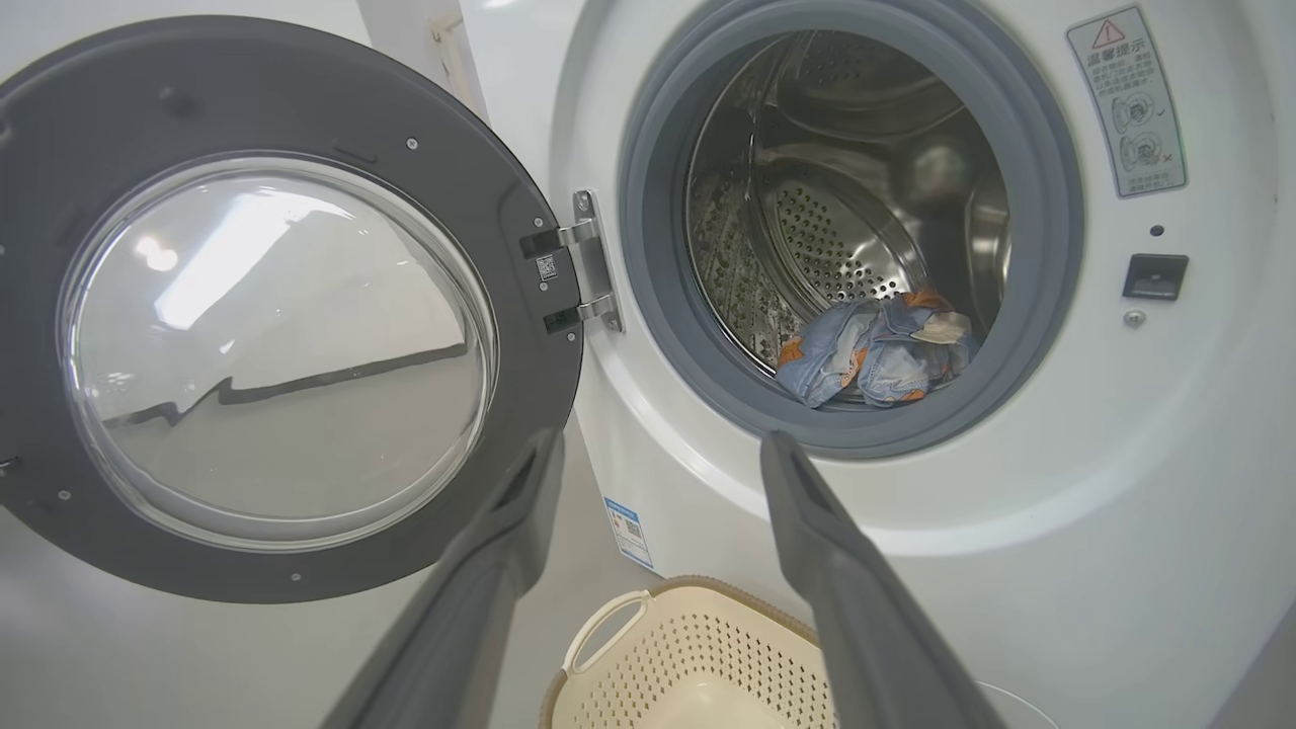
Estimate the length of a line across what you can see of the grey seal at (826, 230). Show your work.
True span ≈ 32.7 cm
Endpoints: (619, 230), (1083, 230)
Span in the image = 1083 - 619 = 464 px
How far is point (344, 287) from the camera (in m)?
0.371
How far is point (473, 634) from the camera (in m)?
0.064
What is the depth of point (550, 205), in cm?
47.0
